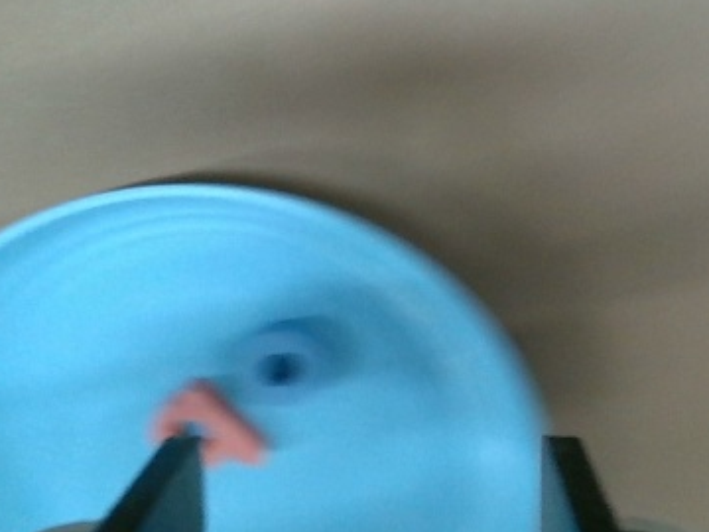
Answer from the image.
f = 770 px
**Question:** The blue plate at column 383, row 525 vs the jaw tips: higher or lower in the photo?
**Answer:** lower

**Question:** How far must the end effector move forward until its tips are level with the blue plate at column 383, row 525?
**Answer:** 0.07m

